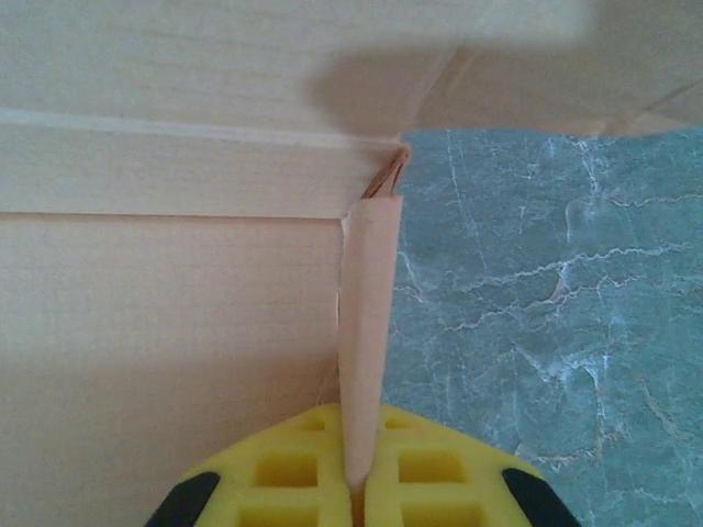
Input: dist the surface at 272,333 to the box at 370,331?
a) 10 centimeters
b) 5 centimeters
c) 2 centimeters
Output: b
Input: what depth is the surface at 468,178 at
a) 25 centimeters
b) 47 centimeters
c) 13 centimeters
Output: c
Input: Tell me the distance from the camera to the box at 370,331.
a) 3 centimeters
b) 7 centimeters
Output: b
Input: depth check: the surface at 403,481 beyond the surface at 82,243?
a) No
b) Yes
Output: a
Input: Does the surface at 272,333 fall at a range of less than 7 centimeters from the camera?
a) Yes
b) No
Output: b
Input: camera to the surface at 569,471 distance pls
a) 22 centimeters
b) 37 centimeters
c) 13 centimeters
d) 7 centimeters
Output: c
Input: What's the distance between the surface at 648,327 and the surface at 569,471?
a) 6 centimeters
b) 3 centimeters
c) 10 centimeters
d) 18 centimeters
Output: a
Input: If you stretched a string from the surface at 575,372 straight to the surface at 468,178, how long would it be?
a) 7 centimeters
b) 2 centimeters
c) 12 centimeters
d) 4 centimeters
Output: a
